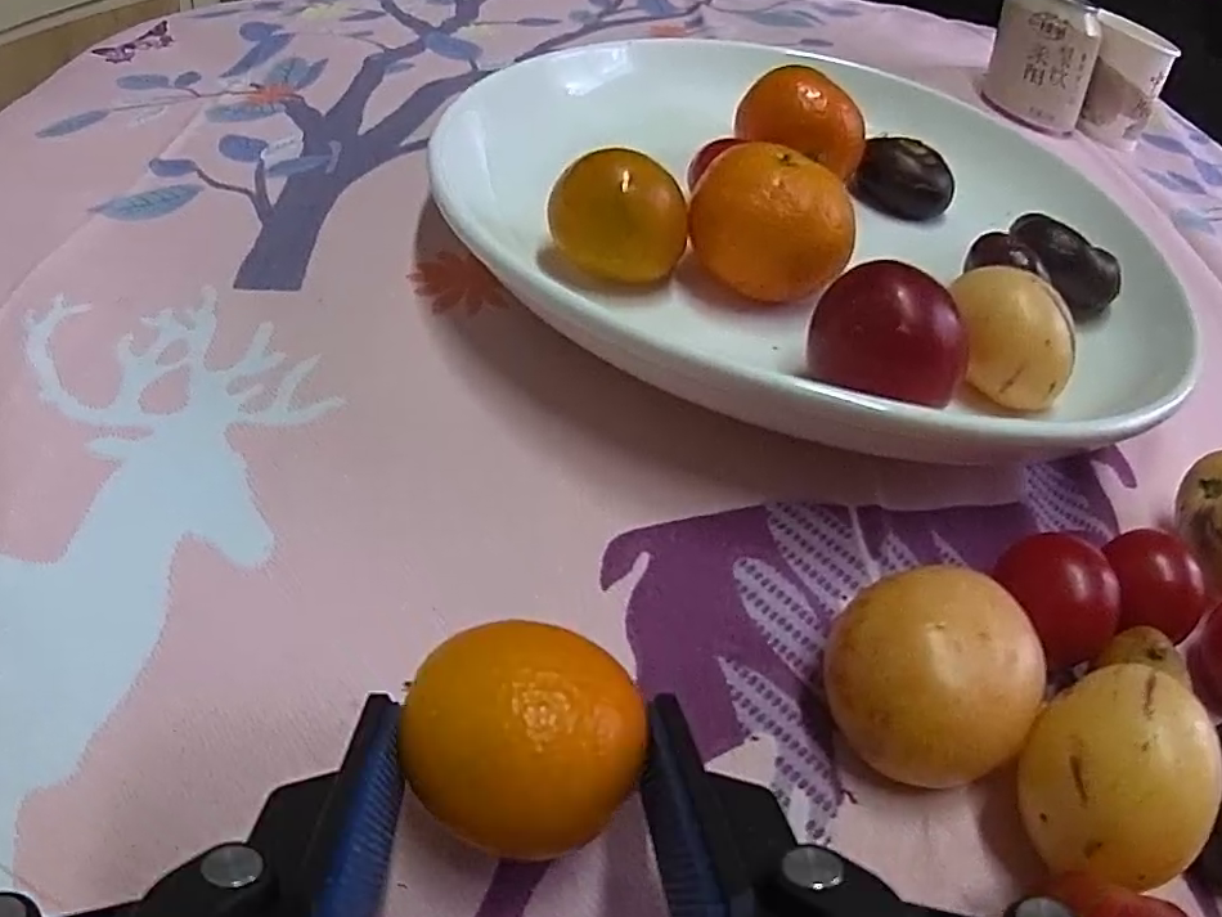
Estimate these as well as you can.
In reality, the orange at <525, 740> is 0.03 m wide.
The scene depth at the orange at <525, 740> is 0.10 m.
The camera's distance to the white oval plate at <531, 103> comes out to 0.26 m.
